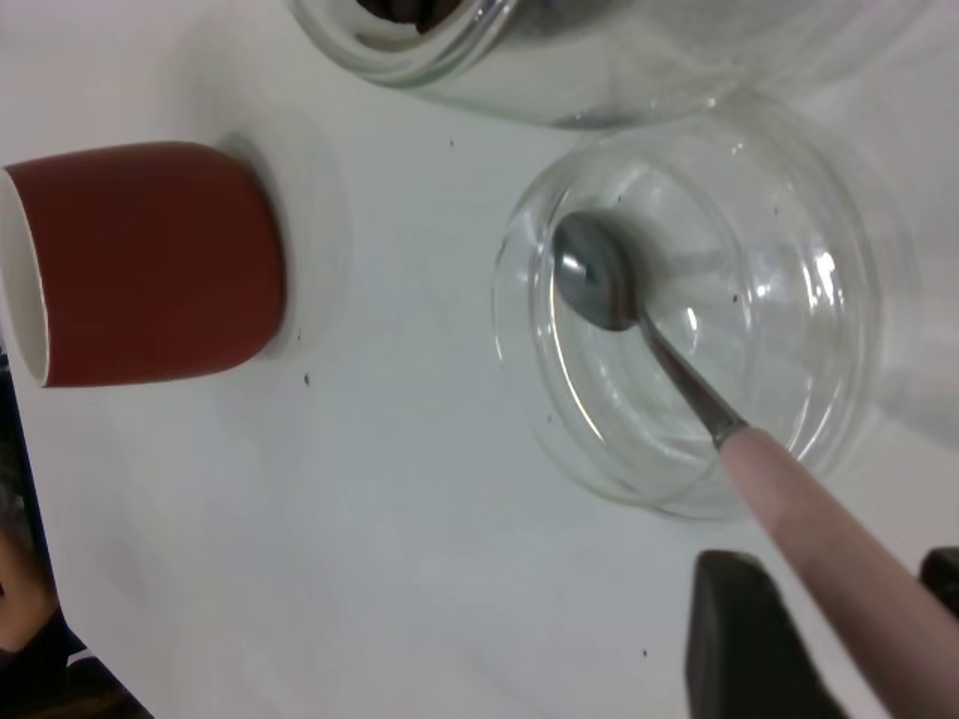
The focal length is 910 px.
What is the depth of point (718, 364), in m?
0.199
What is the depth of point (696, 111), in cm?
19.1
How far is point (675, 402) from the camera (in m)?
0.211
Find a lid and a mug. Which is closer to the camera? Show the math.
Lid: pixel (839, 270), depth ≈ 17.2 cm
Mug: pixel (152, 262), depth ≈ 32.3 cm
Compare the depths: 17.2 < 32.3
Closer to the camera: lid
